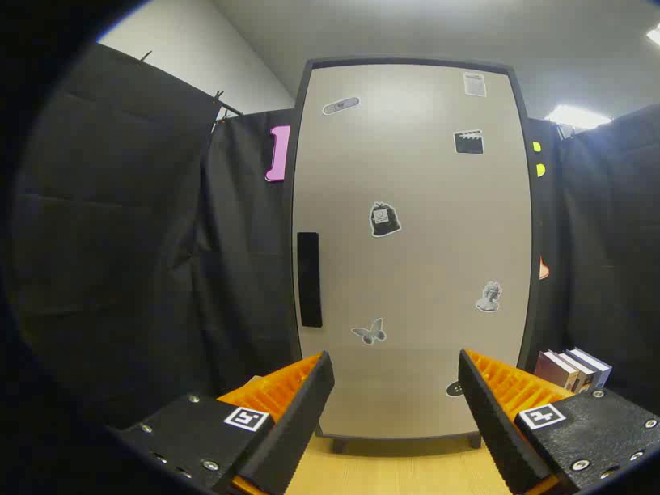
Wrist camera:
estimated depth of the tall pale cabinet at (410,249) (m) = 0.295
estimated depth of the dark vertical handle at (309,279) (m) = 0.321
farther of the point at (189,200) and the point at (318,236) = point at (189,200)
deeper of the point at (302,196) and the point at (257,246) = point at (257,246)
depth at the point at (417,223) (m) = 0.291
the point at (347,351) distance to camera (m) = 0.319
